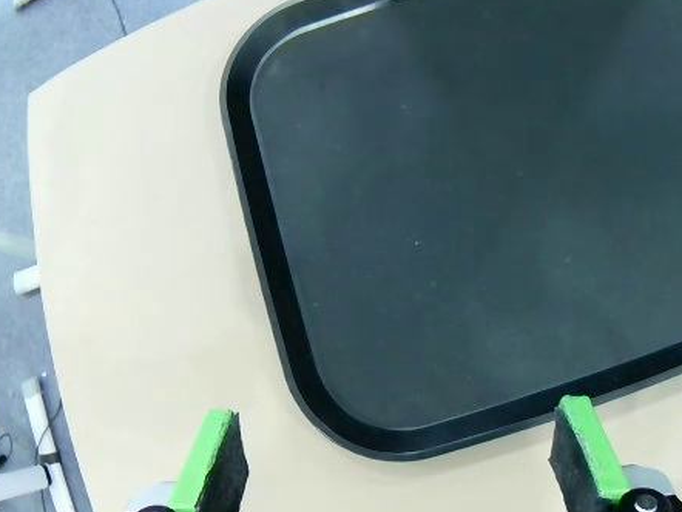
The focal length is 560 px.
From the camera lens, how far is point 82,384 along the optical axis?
0.319 m

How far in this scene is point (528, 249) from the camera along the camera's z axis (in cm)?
27.2

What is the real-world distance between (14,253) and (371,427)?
1127 mm

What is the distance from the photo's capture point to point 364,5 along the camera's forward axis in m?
0.312

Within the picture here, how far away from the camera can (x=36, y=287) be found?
132.8 centimetres

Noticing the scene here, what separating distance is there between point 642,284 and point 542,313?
0.056 meters

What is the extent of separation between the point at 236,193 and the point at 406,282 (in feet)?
0.361

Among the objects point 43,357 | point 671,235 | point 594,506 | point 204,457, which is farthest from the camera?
point 43,357

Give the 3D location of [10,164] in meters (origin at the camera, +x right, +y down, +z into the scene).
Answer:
(-1.000, -0.273, 1.464)

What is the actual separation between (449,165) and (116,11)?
5.087 ft

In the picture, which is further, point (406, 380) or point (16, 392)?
point (16, 392)

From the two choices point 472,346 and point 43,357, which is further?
point 43,357

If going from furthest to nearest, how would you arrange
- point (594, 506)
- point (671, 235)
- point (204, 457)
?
point (671, 235) > point (204, 457) > point (594, 506)

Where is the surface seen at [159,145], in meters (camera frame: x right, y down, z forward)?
(-0.113, -0.068, 0.330)

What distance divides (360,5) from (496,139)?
117 millimetres

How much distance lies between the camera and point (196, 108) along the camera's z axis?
1.080ft

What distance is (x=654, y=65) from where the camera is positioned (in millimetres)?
273

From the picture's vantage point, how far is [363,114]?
0.302 meters

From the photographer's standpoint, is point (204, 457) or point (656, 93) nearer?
point (204, 457)

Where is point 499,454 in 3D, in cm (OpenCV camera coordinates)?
(7.9, 10.1, 26.3)

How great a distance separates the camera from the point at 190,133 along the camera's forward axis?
1.073 ft

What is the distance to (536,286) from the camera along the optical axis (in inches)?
10.58

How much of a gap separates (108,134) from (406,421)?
0.256 m
